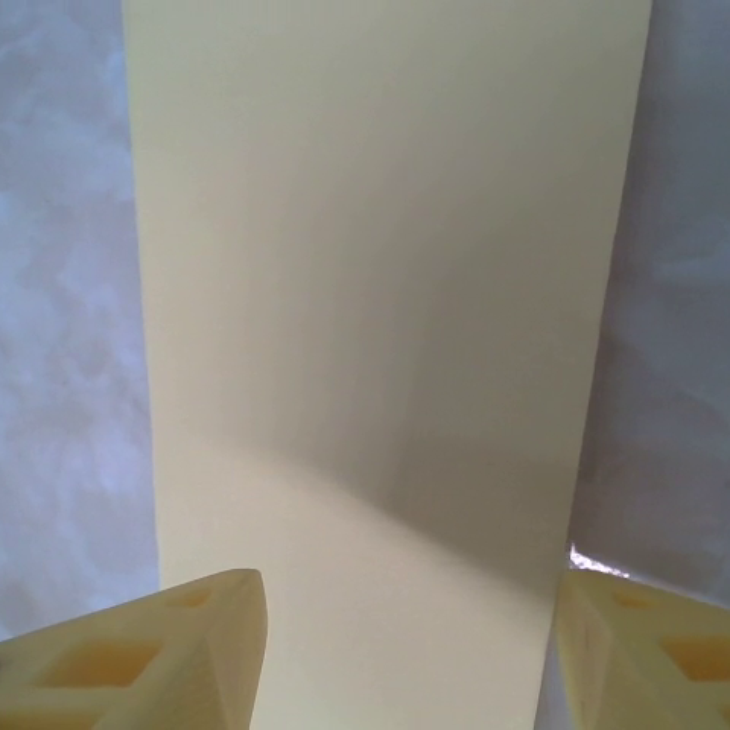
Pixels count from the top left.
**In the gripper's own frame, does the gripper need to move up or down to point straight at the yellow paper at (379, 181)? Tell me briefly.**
Move up.

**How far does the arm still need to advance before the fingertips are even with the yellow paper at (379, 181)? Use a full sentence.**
Ignoring sideways offset, the yellow paper at (379, 181) is ahead of the fingertips along the gripper's axis by 3.8cm.

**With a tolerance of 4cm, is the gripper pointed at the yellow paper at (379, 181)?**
No.

